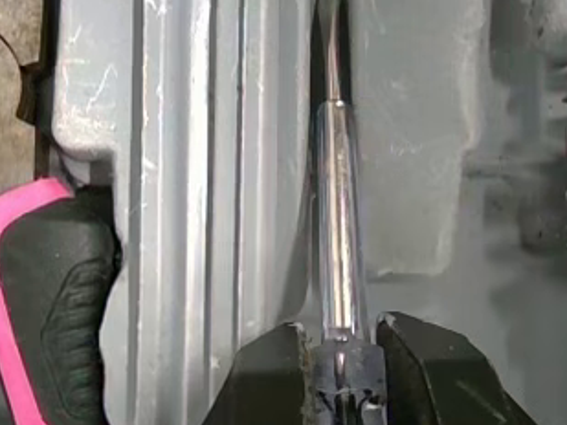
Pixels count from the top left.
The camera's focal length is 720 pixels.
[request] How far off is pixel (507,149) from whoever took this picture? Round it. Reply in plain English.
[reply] From where the picture was taken, pixel (507,149) is about 12 cm away.
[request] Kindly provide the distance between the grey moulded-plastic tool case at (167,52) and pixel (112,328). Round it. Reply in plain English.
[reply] Between the grey moulded-plastic tool case at (167,52) and pixel (112,328), the distance is 4 cm.
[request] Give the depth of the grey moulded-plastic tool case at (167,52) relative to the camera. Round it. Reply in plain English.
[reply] From where the picture was taken, the grey moulded-plastic tool case at (167,52) is about 11 cm away.
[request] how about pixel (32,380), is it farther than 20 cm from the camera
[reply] Nope.
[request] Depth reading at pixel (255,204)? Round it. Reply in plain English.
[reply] Seen from the camera, pixel (255,204) lies at a depth of 11 cm.
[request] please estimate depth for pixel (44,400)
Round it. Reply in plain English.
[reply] Pixel (44,400) sits 10 cm from the camera.
